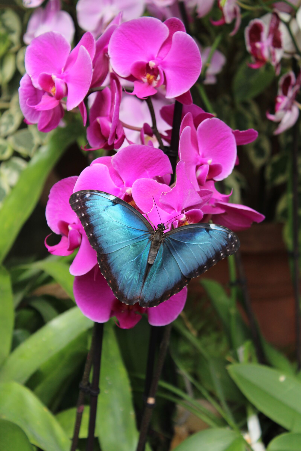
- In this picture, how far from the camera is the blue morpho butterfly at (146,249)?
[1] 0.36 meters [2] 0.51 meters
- 1
